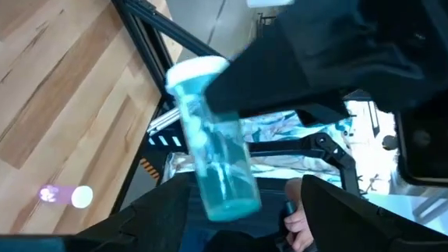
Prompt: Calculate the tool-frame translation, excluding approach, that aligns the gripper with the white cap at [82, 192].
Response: Left by 19 cm, down by 11 cm.

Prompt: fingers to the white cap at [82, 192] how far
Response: 28 cm.

